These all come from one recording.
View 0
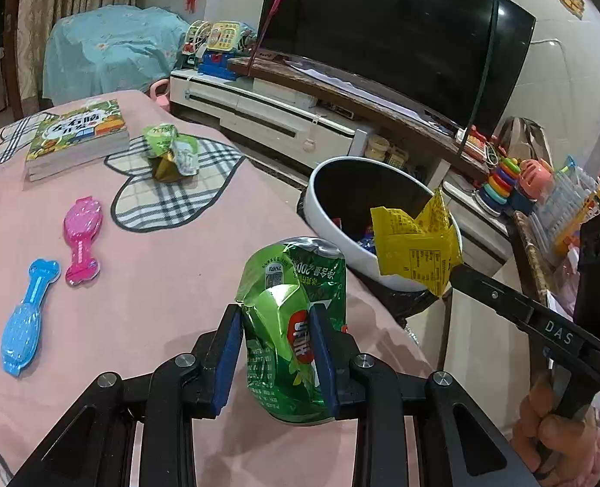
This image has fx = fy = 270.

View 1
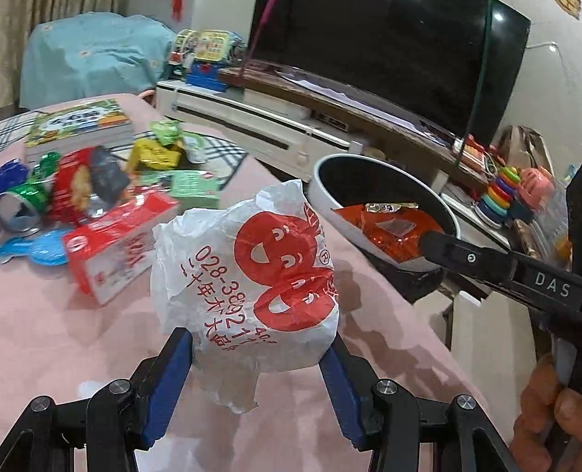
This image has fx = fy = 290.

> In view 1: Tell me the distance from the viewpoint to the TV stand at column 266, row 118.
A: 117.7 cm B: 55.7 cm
A
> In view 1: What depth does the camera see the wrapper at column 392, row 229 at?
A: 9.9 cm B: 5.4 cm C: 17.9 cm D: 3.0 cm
C
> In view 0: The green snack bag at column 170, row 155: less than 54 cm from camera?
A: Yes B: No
A
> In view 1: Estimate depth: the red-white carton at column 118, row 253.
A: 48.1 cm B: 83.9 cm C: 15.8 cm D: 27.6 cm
C
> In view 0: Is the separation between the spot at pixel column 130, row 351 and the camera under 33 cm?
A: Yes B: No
A
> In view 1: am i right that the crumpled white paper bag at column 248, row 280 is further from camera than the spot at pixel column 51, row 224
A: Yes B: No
B
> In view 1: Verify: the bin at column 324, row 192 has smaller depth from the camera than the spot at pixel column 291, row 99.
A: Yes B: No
A
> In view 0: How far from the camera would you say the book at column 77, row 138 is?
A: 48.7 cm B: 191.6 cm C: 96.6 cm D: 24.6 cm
D
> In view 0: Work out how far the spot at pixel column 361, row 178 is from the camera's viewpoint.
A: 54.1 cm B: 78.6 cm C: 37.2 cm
C
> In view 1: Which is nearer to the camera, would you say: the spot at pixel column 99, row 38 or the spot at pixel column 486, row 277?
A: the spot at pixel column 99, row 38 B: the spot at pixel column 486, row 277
B
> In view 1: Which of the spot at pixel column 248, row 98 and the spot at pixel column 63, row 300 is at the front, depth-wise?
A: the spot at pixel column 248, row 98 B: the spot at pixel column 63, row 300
B
